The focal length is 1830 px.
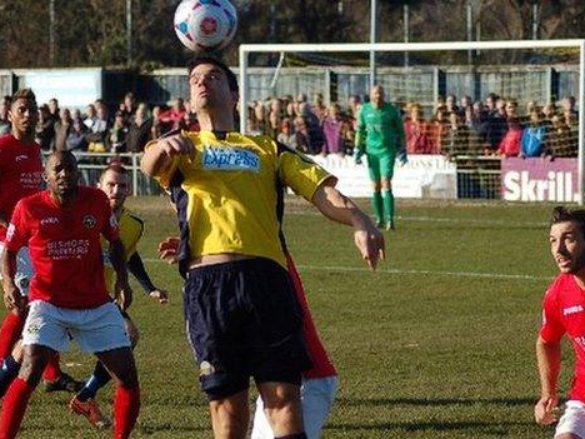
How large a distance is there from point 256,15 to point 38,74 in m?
17.7

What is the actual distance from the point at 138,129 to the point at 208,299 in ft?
87.5

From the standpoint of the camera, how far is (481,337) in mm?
14352

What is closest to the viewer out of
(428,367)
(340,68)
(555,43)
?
(428,367)

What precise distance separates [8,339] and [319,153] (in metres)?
21.8

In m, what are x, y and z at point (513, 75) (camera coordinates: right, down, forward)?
(4.47, -2.91, 37.06)

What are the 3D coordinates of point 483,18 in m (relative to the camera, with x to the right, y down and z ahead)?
(5.79, -6.12, 55.56)

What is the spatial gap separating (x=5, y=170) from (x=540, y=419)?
5324 millimetres

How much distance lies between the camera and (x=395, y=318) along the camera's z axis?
15.7 metres

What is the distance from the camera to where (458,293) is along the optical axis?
690 inches

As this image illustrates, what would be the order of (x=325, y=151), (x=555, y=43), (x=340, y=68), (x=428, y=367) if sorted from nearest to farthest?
(x=428, y=367), (x=555, y=43), (x=325, y=151), (x=340, y=68)

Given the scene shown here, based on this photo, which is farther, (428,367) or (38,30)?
(38,30)

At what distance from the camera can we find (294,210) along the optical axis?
30126 millimetres

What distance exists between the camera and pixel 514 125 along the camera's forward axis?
3080 cm

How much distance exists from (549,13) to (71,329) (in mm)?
49227

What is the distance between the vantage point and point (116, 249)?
1035 cm

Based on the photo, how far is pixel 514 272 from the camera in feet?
63.6

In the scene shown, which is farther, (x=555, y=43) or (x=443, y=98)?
(x=443, y=98)

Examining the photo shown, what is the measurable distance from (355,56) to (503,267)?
27331mm

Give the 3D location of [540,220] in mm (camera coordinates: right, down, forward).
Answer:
(3572, 18, 26317)

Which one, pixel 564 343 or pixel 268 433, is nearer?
pixel 268 433

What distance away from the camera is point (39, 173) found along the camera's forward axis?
12.3 m

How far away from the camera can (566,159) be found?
29.9 metres
